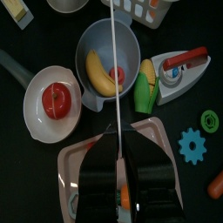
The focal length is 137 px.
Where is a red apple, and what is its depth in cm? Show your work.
Pixel: (57, 99)
Opposite edges: (42, 101), (70, 101)
Apparent span = 70 - 42 = 28 px
Real span ≈ 5.4 cm
Distance from the camera = focal length × real span / apparent span = 137 × 5.4 / 28 = 26.4 cm
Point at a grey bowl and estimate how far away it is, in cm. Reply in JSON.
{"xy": [109, 52], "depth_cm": 31.2}
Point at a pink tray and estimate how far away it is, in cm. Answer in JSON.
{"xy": [71, 157], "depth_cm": 28.6}
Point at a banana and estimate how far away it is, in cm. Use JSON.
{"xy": [98, 74], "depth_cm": 27.7}
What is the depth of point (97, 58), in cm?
28.5
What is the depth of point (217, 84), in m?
0.30
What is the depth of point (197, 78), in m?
0.28
